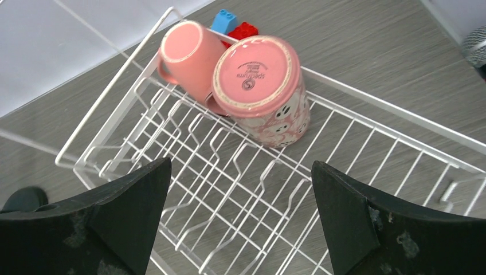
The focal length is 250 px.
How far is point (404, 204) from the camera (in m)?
0.083
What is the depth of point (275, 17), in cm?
43.7
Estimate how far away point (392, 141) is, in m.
0.321
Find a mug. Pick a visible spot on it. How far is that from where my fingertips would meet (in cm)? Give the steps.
Where the fingertips would meet: pixel (239, 166), depth: about 14.9 cm
Mug: pixel (191, 50), depth: about 27.7 cm
Ahead = object depth - fingertip depth = 27.7 - 14.9 = 12.8 cm
Right of the fingertips: about -5.6 cm
Down from the fingertips: about -11.6 cm
Distance = sqrt(ahead^2 + right^2 + down^2) = sqrt(12.8^2 + (-5.6)^2 + (-11.6)^2) = 18.2 cm
